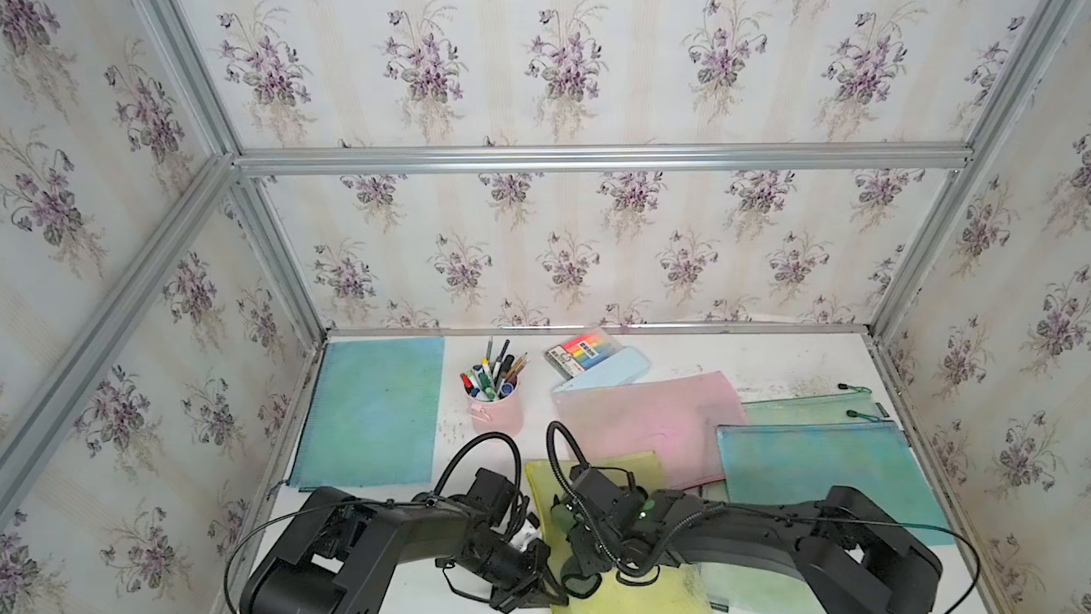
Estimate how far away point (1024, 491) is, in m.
0.917
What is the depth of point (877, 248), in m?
1.141
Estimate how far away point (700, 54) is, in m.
0.887
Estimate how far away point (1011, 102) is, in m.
0.889
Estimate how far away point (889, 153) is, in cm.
98.4
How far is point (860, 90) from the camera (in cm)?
92.4
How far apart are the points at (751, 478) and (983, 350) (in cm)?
44.5
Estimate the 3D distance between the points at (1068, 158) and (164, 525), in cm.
135.1
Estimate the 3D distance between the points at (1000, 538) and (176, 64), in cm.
142.1
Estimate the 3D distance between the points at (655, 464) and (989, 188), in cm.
70.9
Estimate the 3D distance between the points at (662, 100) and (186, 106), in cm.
71.0
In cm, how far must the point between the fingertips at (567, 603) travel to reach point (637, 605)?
10.2
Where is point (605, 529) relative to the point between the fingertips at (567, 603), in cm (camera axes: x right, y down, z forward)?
5.0, -14.4, -15.3
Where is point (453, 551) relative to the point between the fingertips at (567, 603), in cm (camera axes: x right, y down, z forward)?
-12.5, -12.8, -19.2
